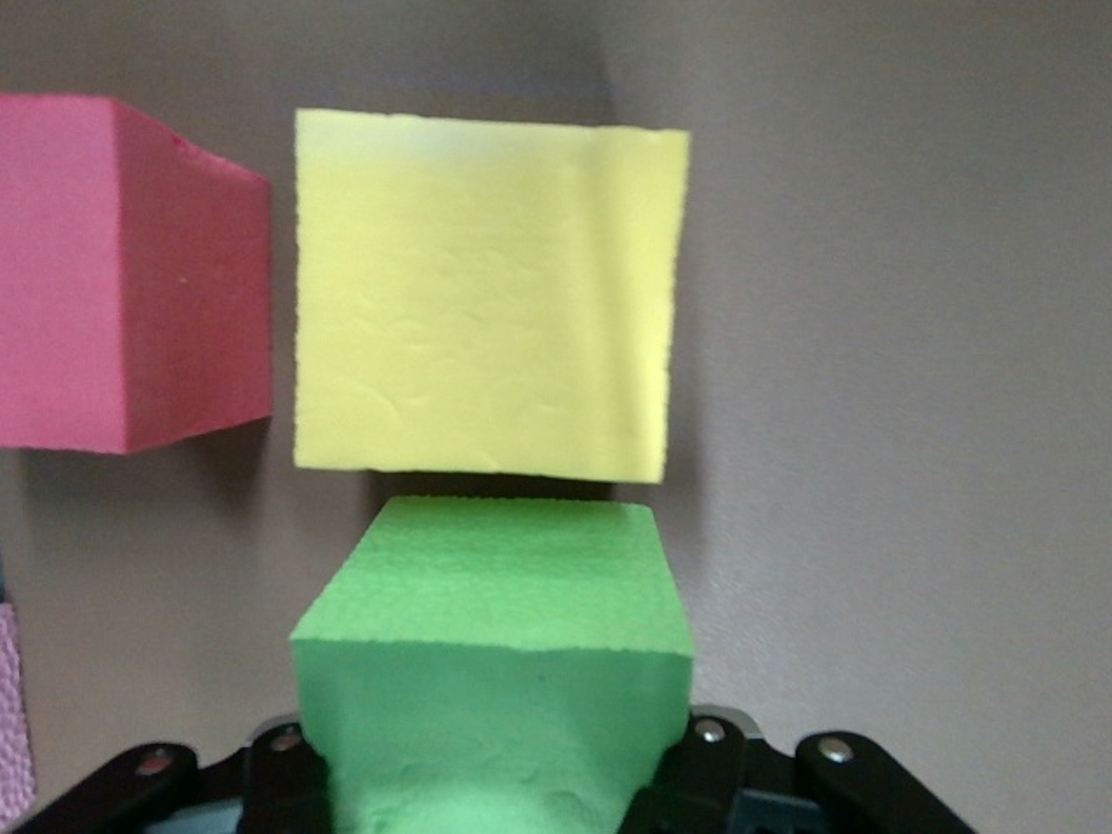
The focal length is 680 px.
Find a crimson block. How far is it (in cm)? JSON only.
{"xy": [122, 268], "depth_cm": 10.9}
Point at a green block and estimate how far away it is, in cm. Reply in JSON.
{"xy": [496, 668], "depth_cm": 9.6}
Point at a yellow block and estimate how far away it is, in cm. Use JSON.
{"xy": [483, 296], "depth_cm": 10.8}
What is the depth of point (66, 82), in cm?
16.2
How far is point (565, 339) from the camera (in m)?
0.109
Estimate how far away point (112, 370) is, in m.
0.109
